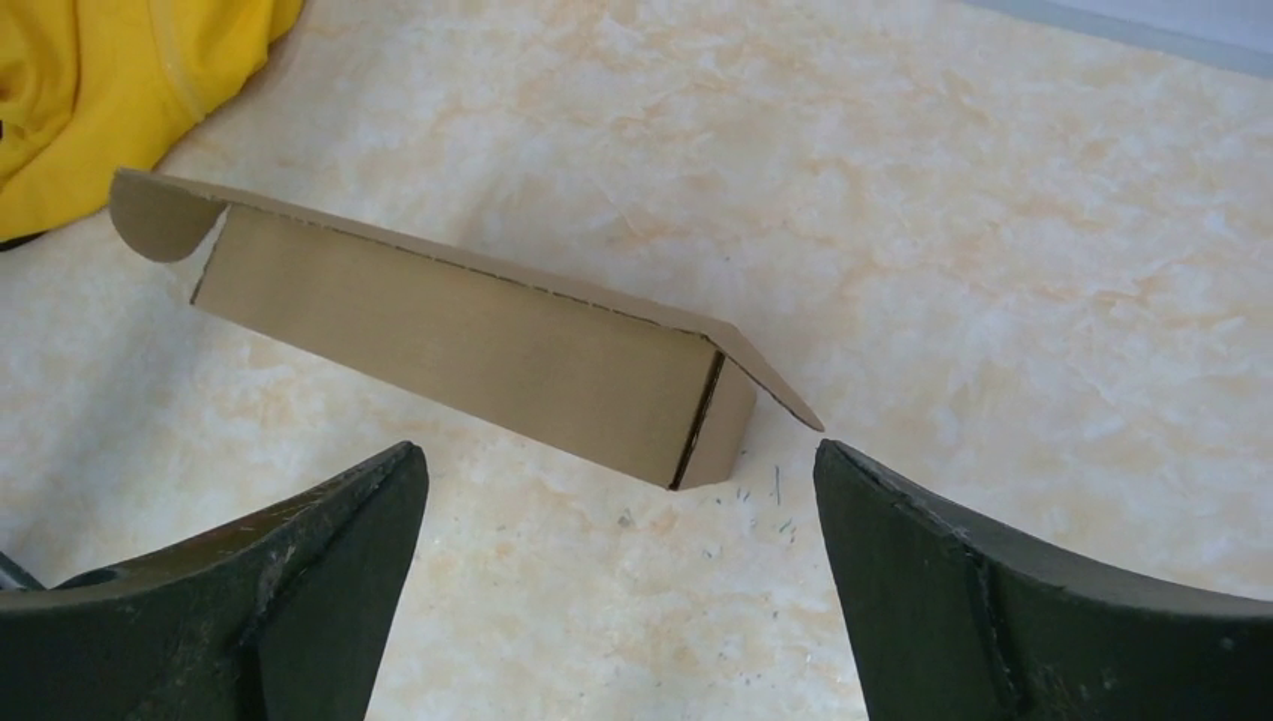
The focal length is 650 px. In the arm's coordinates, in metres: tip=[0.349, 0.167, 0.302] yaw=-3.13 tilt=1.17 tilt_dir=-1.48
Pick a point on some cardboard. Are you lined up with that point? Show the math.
Cardboard: at (595, 368)
Where the gripper would land if lowered vertically: (711, 521)
Offset right in the picture ≈ -0.030 m
Offset up in the picture ≈ 0.049 m
Picture right, in the arm's axes = (cos(yaw), sin(yaw)) = (cos(-3.13), sin(-3.13)) = (-1.000, -0.012)
Picture up, in the arm's axes = (-sin(yaw), cos(yaw)) = (0.012, -1.000)
Move = offset right × picture right + offset up × picture up = -0.030 × (-1.000, -0.012) + 0.049 × (0.012, -1.000) = (0.031, -0.049) m
New position = tip + move = (0.349, 0.167) + (0.031, -0.049) = (0.380, 0.118) m
Distance to move = √(0.031² + (-0.049)²) = 0.058 m
Lined up (within 0.02 m)? 0.058 ≥ 0.02, so no
